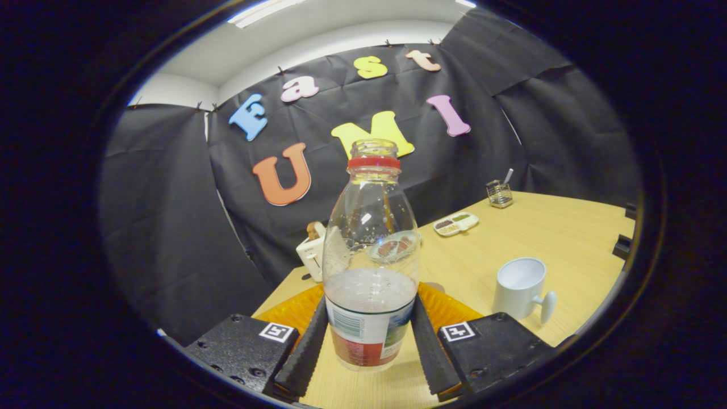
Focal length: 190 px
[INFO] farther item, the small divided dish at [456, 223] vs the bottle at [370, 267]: The small divided dish.
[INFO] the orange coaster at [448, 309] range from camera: 9 centimeters.
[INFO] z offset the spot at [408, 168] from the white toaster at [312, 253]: 27 centimeters.
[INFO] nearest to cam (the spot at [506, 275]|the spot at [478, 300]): The spot at [506, 275].
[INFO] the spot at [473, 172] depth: 86 centimeters.
